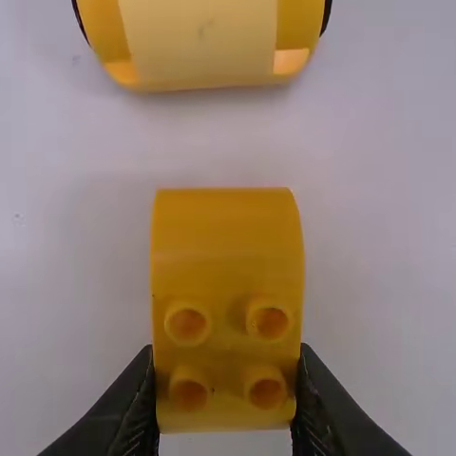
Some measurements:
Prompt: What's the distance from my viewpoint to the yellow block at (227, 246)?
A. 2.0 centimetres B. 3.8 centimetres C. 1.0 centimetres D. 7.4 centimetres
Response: D. 7.4 centimetres

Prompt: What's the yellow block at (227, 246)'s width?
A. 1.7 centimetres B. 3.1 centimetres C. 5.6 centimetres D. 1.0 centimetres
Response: B. 3.1 centimetres

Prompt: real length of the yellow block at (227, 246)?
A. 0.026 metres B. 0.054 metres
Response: B. 0.054 metres

